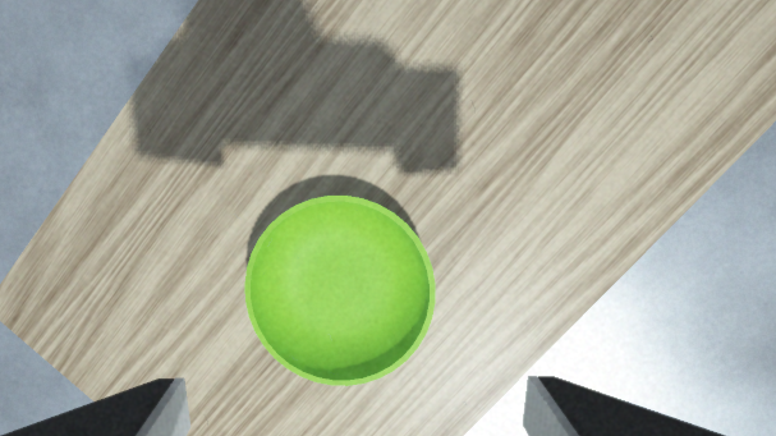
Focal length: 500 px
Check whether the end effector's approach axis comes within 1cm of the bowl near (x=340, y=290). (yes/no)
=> no
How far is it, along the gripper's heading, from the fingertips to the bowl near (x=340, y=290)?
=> 154mm
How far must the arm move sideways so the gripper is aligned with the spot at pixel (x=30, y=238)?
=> left 196mm
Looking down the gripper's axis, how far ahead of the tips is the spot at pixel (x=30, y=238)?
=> 186mm
